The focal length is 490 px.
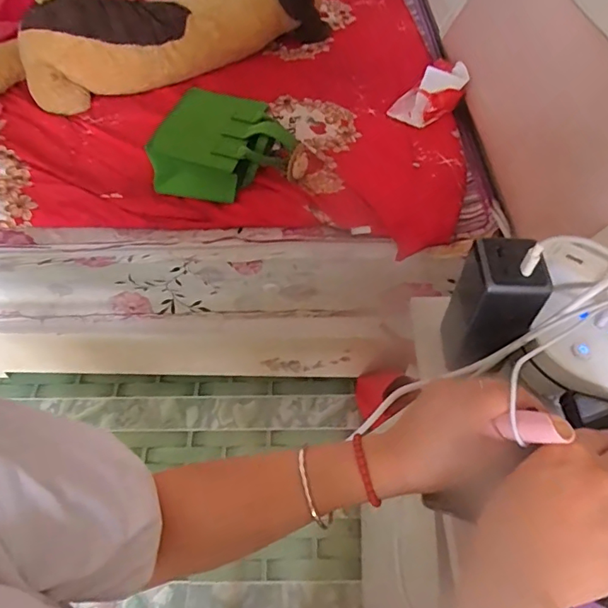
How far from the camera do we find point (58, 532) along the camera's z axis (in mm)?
275

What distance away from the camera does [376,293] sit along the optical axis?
100.7cm

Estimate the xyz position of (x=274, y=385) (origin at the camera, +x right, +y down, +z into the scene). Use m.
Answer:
(-0.076, 0.209, 1.259)

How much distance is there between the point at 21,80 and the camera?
117.4cm

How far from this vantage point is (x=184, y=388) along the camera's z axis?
1.269 m

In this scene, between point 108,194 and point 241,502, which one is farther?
point 108,194

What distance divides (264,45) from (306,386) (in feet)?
3.008

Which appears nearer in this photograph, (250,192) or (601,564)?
(601,564)

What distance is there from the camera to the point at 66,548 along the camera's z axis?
0.281 metres

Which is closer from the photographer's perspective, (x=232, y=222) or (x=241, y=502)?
(x=241, y=502)

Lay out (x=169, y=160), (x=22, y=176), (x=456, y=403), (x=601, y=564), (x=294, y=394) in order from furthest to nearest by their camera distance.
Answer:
(x=294, y=394)
(x=22, y=176)
(x=169, y=160)
(x=456, y=403)
(x=601, y=564)

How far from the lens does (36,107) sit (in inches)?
45.66

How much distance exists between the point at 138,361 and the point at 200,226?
421mm

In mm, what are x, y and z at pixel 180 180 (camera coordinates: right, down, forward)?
(-237, -239, 921)

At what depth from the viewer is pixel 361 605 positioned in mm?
970

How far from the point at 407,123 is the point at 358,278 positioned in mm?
388

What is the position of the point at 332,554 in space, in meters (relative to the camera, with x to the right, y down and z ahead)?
(0.059, 0.517, 1.029)

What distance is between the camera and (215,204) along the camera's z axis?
0.918 metres

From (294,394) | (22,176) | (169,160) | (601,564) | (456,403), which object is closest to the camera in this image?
(601,564)

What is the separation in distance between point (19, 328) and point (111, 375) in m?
0.251

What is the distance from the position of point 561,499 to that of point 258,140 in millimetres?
762

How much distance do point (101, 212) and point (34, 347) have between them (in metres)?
0.396

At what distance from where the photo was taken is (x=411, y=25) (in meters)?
1.346
